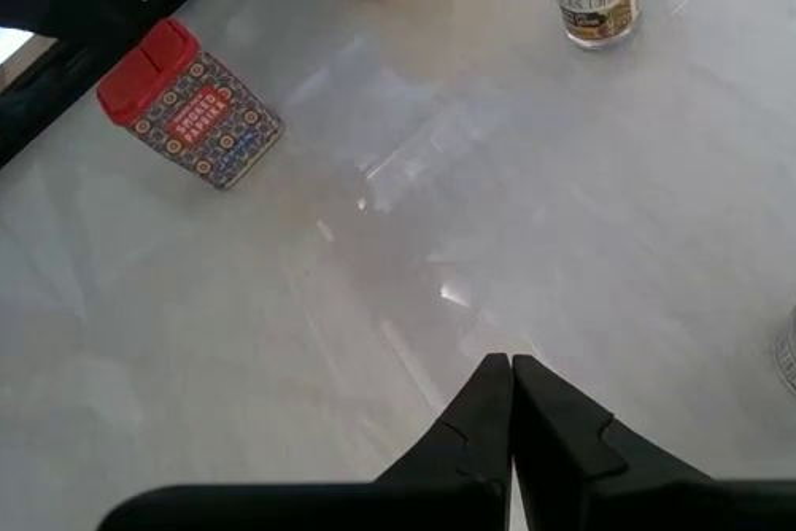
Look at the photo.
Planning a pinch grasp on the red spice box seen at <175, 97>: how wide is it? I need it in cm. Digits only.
6
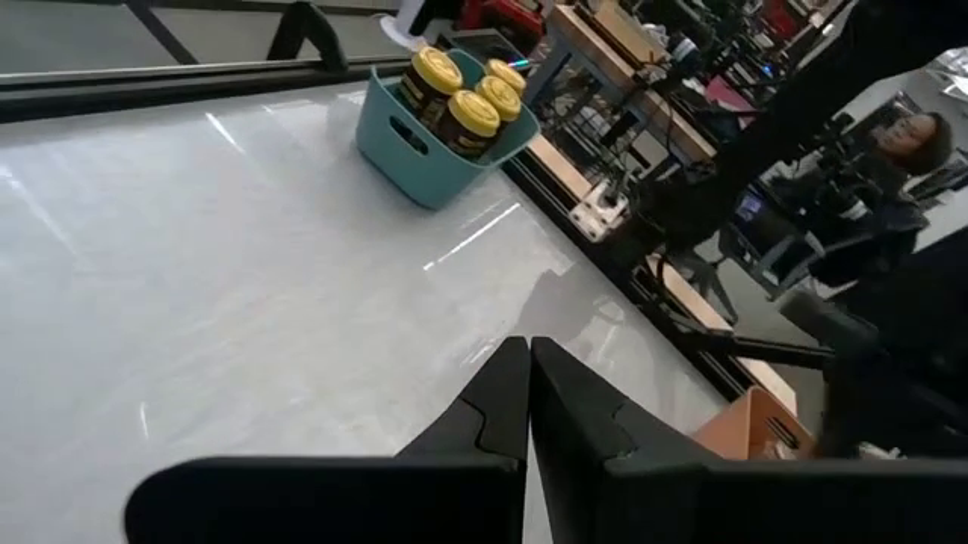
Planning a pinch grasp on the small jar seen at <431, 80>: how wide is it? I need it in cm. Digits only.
5
